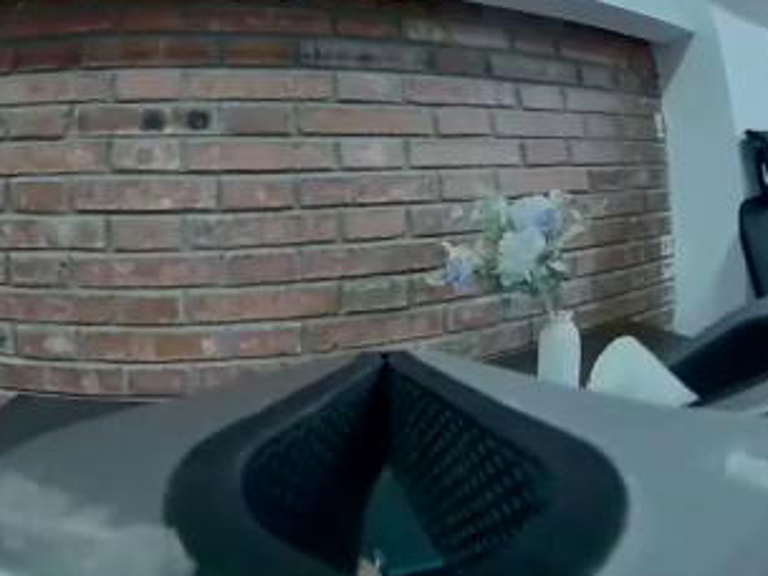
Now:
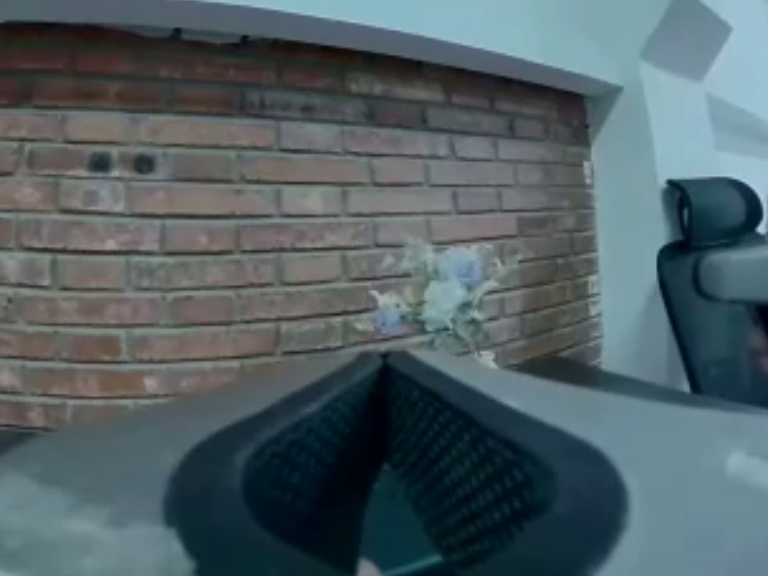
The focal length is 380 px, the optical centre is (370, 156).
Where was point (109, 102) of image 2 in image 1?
[160, 59]
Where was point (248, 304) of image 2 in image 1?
[310, 262]
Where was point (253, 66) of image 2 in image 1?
[306, 16]
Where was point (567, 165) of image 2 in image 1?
[638, 117]
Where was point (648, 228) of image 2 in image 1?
[726, 183]
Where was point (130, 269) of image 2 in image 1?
[186, 227]
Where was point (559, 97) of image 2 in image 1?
[627, 44]
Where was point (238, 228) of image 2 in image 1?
[298, 183]
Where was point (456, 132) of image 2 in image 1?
[521, 81]
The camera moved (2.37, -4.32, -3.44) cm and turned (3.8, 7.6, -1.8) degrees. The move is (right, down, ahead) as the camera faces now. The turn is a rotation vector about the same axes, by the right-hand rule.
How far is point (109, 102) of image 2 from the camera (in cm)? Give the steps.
In image 1: (160, 59)
Lens distortion: too large to triangulate
Estimated depth ≈ 54.7 cm
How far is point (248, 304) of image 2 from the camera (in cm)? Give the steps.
In image 1: (310, 262)
Lens distortion: too large to triangulate
Estimated depth ≈ 58.3 cm
